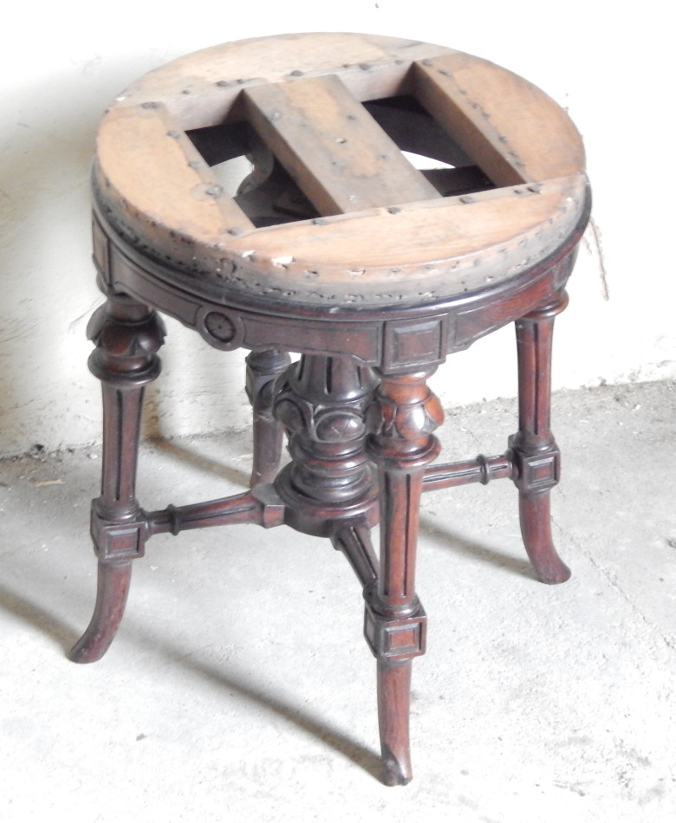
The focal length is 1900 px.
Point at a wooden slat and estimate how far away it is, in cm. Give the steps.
Pixel: (333, 145)
Endpoints: (248, 88), (426, 199)
Size in the image = √((426 - 248)² + (199 - 88)²) = 210 px
True size ≈ 15.6 cm
Distance = focal length · true size / size in the image = 1900 · 15.6 / 210 = 141.1 cm
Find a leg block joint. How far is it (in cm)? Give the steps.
Pixel: (395, 634)
Endpoints: (364, 631), (425, 638)
Size in the image = √((425 - 364)² + (638 - 631)²) = 61 px
True size ≈ 4.8 cm
Distance = focal length · true size / size in the image = 1900 · 4.8 / 61 = 149.5 cm
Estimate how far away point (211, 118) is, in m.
1.477
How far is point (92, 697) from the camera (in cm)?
160.4
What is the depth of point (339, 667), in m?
1.637
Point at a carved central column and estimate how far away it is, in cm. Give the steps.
Pixel: (327, 444)
Endpoints: (321, 354), (328, 534)
Size in the image = √((328 - 321)² + (534 - 354)²) = 180 px
True size ≈ 15.1 cm
Distance = focal length · true size / size in the image = 1900 · 15.1 / 180 = 159.4 cm
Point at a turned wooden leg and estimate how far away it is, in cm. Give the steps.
Pixel: (396, 560)
Endpoints: (389, 782), (406, 377)
Size in the image = √((406 - 389)² + (782 - 377)²) = 405 px
True size ≈ 30.6 cm
Distance = focal length · true size / size in the image = 1900 · 30.6 / 405 = 143.6 cm
